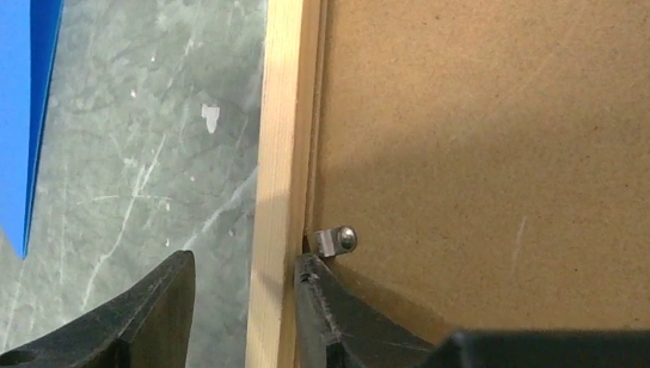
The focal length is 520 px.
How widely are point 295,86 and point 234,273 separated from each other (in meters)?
0.079

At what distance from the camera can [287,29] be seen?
15.4 centimetres

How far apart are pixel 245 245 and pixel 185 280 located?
5.9 cm

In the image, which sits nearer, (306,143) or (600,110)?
(600,110)

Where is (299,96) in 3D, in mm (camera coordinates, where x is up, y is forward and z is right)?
(25, 152, -8)

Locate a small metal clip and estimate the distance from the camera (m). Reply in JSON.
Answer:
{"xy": [335, 240], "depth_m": 0.151}

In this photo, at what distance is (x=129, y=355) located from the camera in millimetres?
76

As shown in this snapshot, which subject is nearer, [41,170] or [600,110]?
[600,110]

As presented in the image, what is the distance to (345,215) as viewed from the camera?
0.150 metres

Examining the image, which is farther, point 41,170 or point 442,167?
point 41,170

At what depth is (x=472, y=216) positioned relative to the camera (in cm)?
12.6

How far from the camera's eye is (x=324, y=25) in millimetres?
153

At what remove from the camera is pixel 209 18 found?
20.0 cm

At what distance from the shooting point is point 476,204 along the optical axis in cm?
12.6

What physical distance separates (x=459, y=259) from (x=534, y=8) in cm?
5.8

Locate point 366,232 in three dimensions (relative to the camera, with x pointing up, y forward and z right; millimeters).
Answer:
(-13, 146, 11)

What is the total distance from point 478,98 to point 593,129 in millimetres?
25

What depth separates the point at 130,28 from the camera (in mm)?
241
